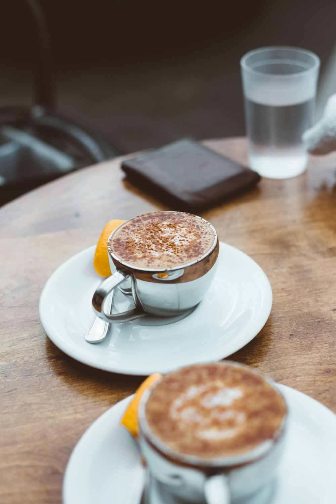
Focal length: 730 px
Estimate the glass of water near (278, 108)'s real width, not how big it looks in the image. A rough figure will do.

64 millimetres

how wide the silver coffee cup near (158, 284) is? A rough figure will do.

81 millimetres

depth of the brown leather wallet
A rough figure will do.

674 millimetres

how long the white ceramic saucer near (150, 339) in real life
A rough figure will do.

148 millimetres

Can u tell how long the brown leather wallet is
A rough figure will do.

125 millimetres

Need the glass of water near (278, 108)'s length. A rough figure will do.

123 millimetres

